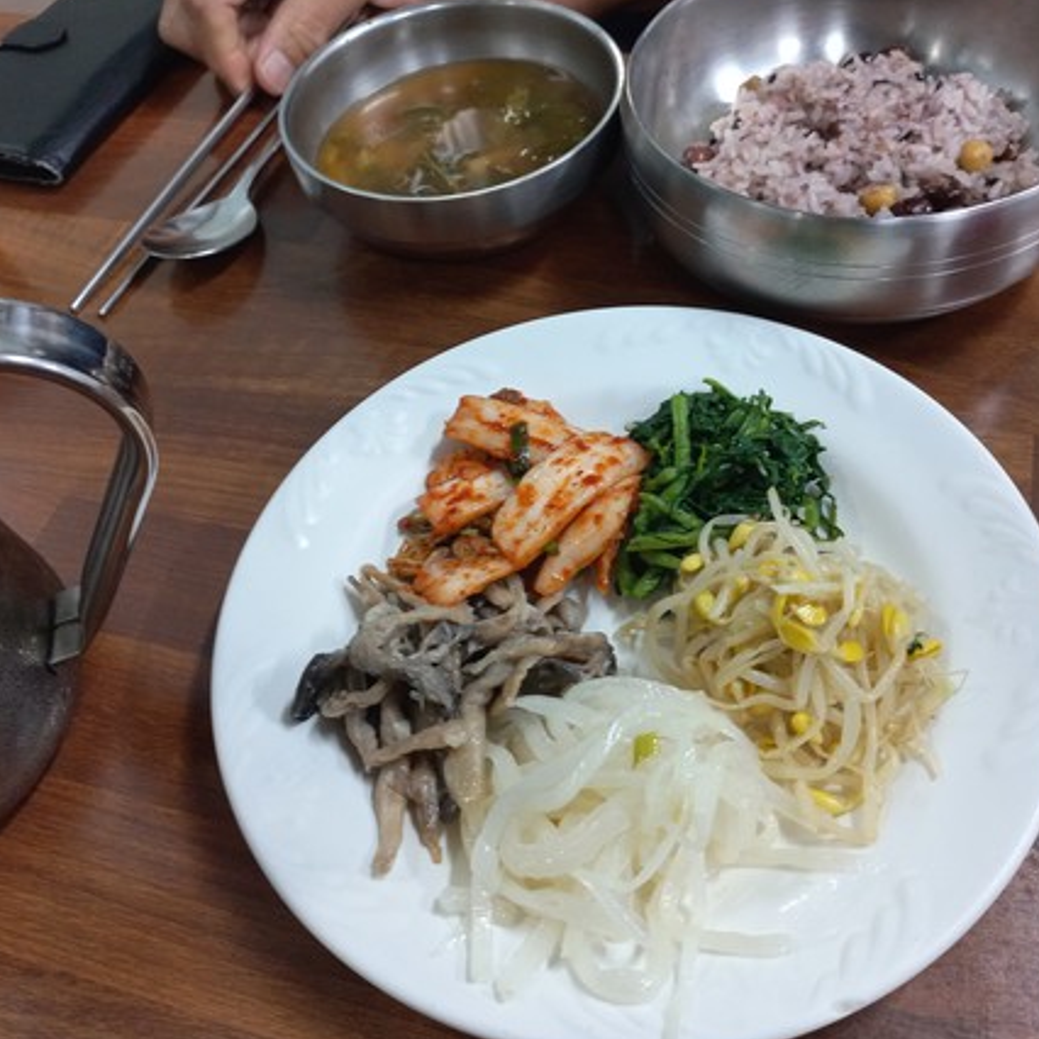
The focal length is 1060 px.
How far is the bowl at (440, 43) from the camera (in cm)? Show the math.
Edge pixels: (280, 119), (616, 119)
Actual size ≈ 14.3 cm
Size in pixels = 616 - 280 = 336 px
Depth = focal length · actual size / size in pixels = 1060 · 14.3 / 336 = 45.1 cm
